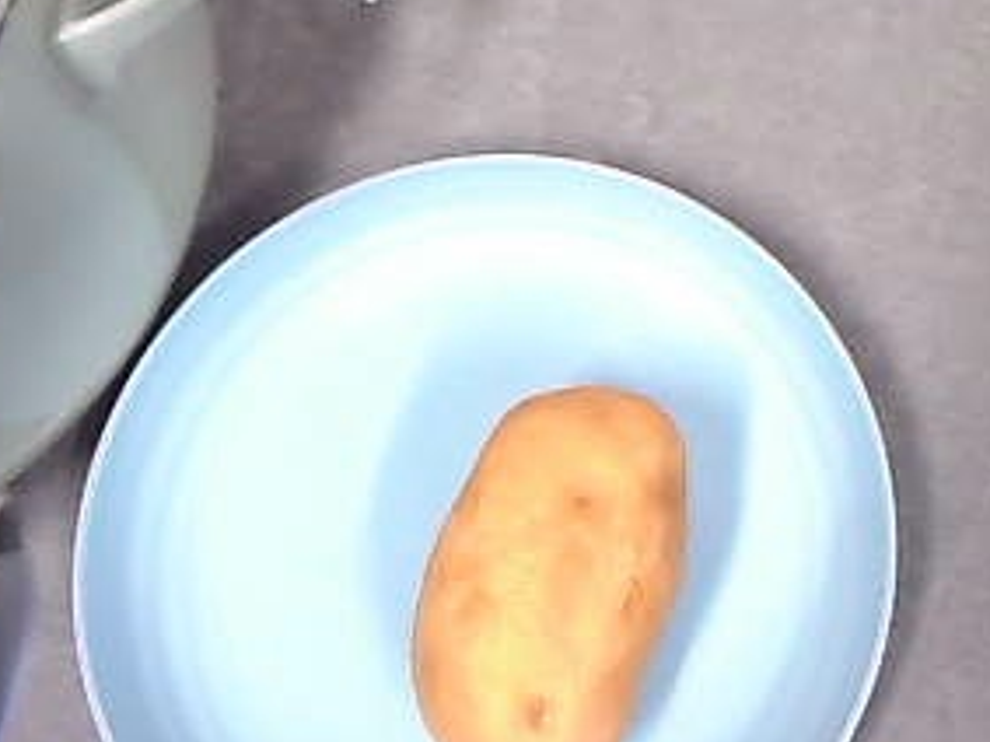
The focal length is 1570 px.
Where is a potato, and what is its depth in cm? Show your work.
Pixel: (550, 579)
Endpoints: (439, 544), (663, 625)
Apparent span = √((663 - 439)² + (625 - 544)²) = 238 px
Actual span ≈ 5.4 cm
Distance = focal length × actual span / apparent span = 1570 × 5.4 / 238 = 35.6 cm
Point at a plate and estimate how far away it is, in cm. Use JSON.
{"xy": [295, 435], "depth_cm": 41.7}
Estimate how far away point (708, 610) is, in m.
0.393
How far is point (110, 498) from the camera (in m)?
0.397
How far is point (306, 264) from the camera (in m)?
0.423
